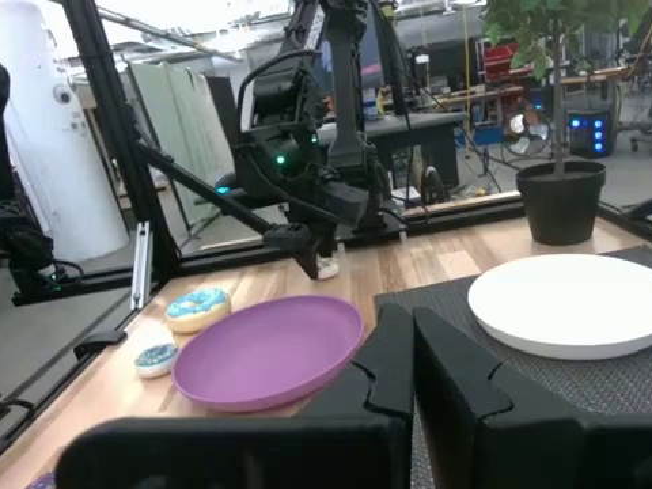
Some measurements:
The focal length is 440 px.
Could you estimate how far the surface at (552, 223) is from the camera? In mm, please. A rough figure will do.
around 578 millimetres
For this image, determine the depth of the surface at (269, 367). In mm, please. A rough figure will do.
around 450 millimetres
If you stretched a string from the surface at (401, 357) straight to the surface at (269, 367), how long would it be? In mm, please. A rough figure will do.
around 394 millimetres
What depth would a depth sensor at the camera report for the surface at (602, 83)? In mm, please. A rough figure will do.
around 3575 millimetres
How far is the surface at (281, 402) from where the picture was taken? In mm, please. A rough figure will do.
around 375 millimetres
For my depth test, please say which of the surface at (82, 131) and the surface at (401, 357) is the farther object.
the surface at (82, 131)
How far from the camera would you say the surface at (59, 46) is? In mm, please. A rough figure will do.
around 3043 millimetres
Give an estimate of the distance between the surface at (602, 83) and the surface at (552, 223). In mm, please. A rough figure will do.
around 3892 millimetres
